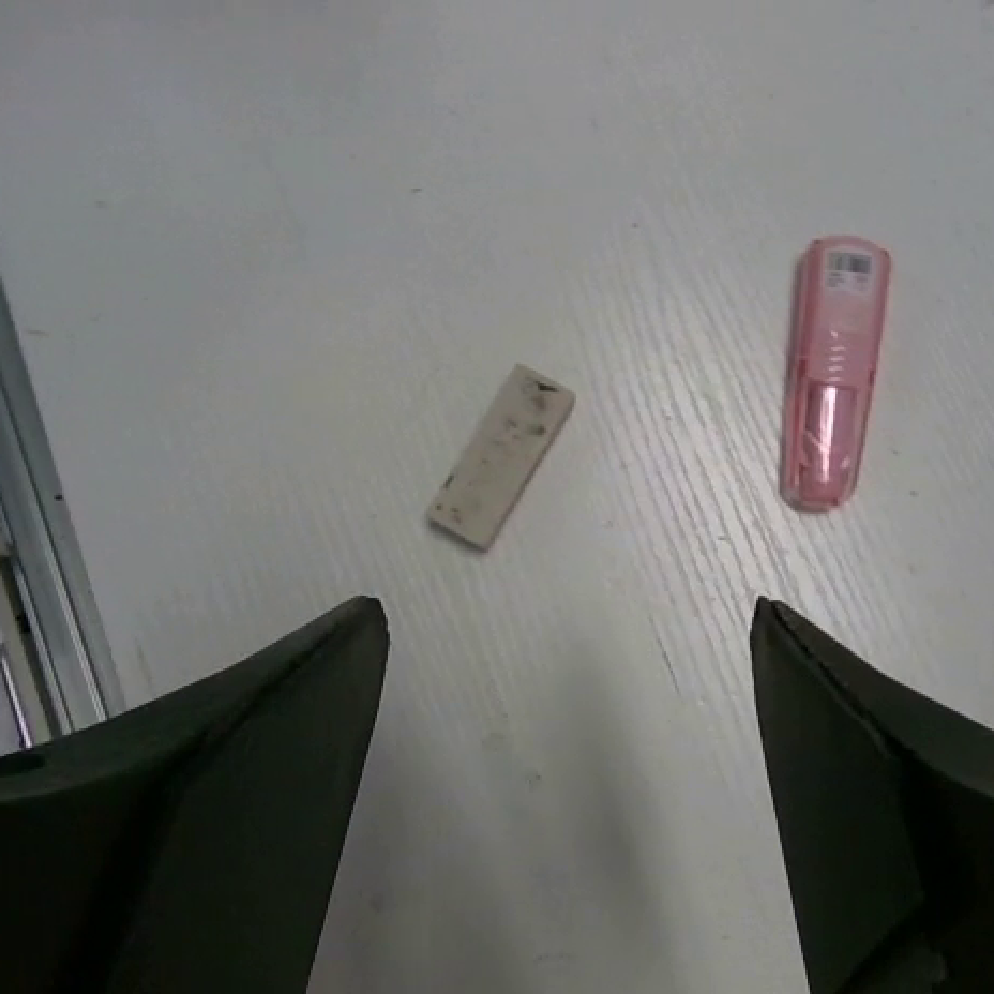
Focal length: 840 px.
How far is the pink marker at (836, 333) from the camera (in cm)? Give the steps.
Actual span ≈ 8.5 cm
Edge pixels: (815, 507), (849, 235)
Span in pixels = √((849 − 815)² + (507 − 235)²) = 274 px
Depth = focal length × actual span / span in pixels = 840 × 8.5 / 274 = 26.1 cm
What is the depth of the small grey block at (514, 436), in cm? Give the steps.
Actual span ≈ 5.4 cm
Edge pixels: (455, 534), (548, 380)
Span in pixels = √((548 − 455)² + (534 − 380)²) = 180 px
Depth = focal length × actual span / span in pixels = 840 × 5.4 / 180 = 25.2 cm
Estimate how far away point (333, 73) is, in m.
0.276
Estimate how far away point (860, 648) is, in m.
0.254
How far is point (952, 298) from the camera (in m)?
0.270
